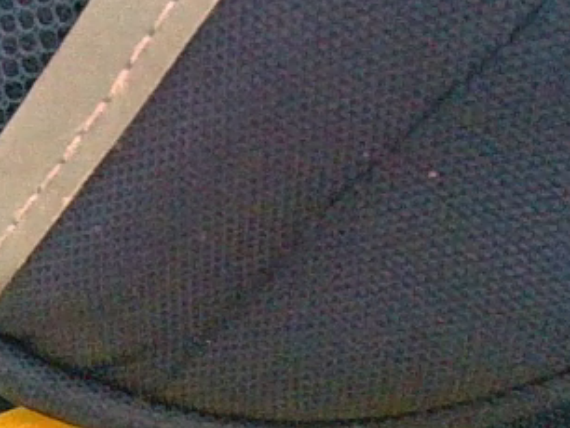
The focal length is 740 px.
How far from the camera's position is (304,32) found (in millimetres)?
61

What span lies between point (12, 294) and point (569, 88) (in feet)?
0.17

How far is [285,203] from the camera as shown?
0.07 m

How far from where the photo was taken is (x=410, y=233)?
2.66 inches

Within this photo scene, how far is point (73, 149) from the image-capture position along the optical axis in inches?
2.57

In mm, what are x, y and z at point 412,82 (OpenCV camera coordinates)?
(11, -11, 62)

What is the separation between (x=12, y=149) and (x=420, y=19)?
0.125 feet

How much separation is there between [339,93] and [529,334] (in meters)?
0.03

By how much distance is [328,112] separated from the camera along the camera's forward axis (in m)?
0.06

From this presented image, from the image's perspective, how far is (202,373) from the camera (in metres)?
0.07

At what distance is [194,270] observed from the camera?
7.0 centimetres

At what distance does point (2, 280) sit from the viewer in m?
0.07

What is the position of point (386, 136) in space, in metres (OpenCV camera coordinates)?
(0.009, -0.007, 0.064)

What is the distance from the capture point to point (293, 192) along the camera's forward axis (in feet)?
0.22

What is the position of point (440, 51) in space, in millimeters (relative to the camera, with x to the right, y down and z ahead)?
(13, -13, 61)
